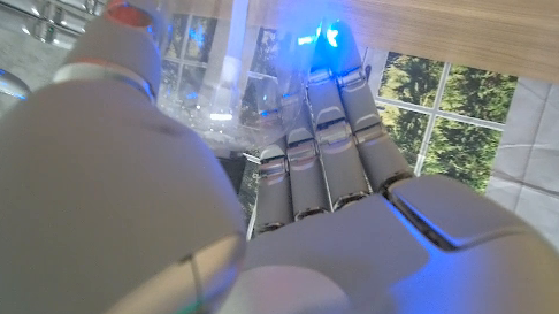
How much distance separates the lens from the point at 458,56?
0.428m

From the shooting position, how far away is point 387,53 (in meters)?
0.514

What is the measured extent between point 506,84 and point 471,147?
11.7 cm

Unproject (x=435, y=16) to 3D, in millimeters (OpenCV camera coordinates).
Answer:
(222, -183, 346)

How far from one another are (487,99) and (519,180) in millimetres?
140

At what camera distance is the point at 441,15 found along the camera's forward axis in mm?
339

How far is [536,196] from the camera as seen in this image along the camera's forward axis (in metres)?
0.399

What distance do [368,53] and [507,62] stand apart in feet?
0.782

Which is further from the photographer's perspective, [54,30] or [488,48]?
[488,48]

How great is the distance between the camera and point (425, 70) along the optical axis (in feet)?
1.584

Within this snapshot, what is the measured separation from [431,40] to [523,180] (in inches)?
10.65

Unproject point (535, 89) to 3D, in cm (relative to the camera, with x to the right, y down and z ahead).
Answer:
(44.0, -10.7, 40.6)

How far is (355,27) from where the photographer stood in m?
0.467

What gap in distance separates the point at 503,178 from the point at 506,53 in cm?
19.5

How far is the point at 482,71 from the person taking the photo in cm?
44.0

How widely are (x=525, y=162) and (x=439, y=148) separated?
0.132m

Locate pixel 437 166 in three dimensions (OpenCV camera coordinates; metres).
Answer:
(0.302, 0.016, 0.467)

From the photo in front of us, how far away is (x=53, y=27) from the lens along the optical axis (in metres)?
0.269

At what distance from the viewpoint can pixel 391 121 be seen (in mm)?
506
